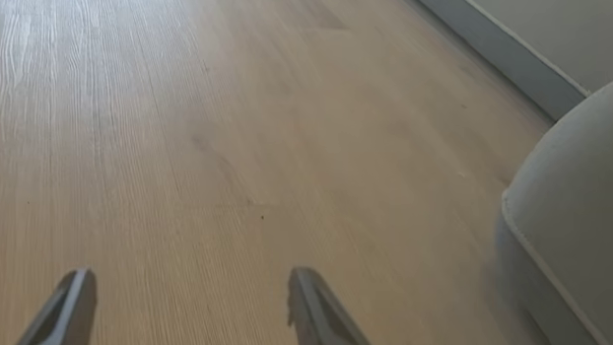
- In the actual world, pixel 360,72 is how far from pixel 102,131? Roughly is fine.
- 0.62 meters
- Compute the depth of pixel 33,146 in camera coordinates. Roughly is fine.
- 0.71 meters
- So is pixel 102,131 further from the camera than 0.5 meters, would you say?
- yes
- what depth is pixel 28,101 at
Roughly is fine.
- 0.79 meters
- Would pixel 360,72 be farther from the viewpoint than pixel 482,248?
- yes
